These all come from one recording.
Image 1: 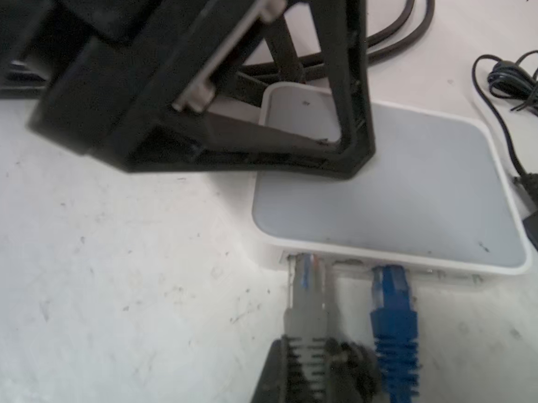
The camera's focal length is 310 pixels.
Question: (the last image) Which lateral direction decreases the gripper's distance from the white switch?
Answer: right

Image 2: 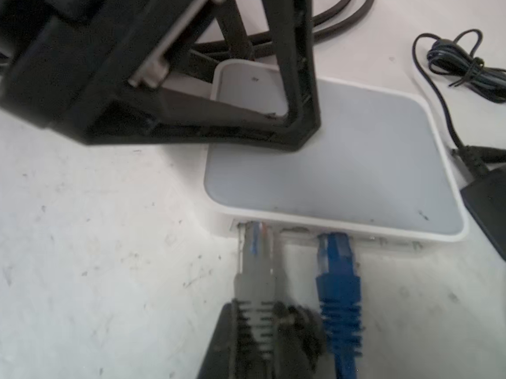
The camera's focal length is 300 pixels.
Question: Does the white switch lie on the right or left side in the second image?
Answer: right

